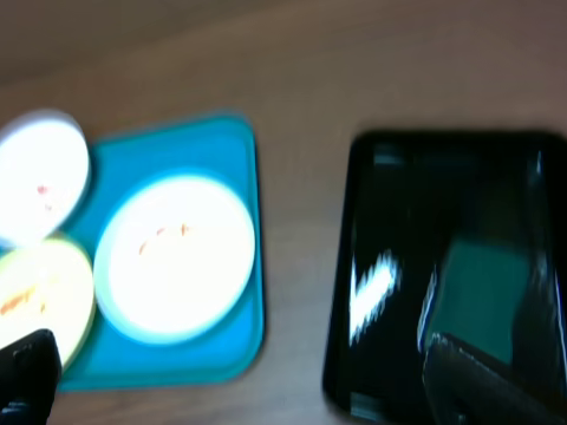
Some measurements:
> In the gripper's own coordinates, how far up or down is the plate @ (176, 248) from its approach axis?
5.8 inches down
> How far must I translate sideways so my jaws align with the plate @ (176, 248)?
2.9 inches left
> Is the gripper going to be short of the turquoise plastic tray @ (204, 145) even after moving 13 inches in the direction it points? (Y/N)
Y
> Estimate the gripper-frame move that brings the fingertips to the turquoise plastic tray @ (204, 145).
1.9 inches left, 2.2 inches down and 16.2 inches forward
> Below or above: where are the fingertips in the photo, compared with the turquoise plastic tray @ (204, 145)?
below
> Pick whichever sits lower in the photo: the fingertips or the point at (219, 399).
the point at (219, 399)
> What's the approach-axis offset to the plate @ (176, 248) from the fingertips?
roughly 12.0 inches
